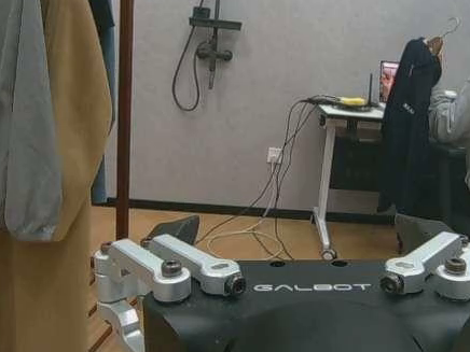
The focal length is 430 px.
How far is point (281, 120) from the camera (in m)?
2.475
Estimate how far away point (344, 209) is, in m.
2.579
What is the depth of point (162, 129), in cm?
244.6
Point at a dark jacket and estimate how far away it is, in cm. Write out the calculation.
Location: (405, 120)
Endpoints: (395, 206), (420, 39)
Size in pixels = √((420 - 395)² + (206 - 39)²) = 169 px
True size ≈ 65.7 cm
Distance = focal length × true size / size in pixels = 430 × 65.7 / 169 = 167.2 cm
